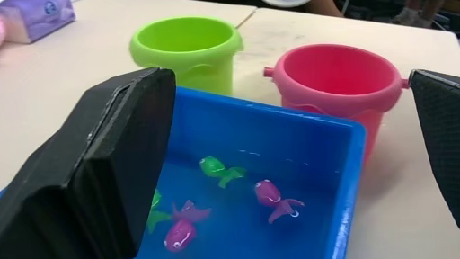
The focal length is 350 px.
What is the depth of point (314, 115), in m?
0.269
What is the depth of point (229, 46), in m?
0.361
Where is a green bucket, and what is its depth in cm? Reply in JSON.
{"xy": [199, 66], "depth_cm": 33.9}
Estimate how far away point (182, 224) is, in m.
0.259
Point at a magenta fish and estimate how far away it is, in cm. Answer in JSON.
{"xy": [181, 234], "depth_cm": 25.1}
